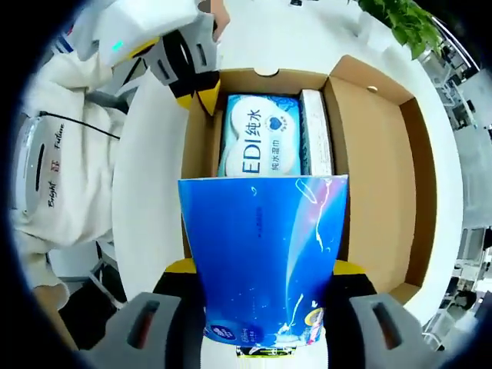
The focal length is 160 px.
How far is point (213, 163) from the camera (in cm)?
22.3
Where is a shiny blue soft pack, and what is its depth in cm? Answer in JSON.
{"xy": [265, 234], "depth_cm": 7.6}
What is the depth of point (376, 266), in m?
0.136
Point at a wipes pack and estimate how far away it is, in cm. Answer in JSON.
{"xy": [260, 136], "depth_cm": 16.6}
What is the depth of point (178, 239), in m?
0.216
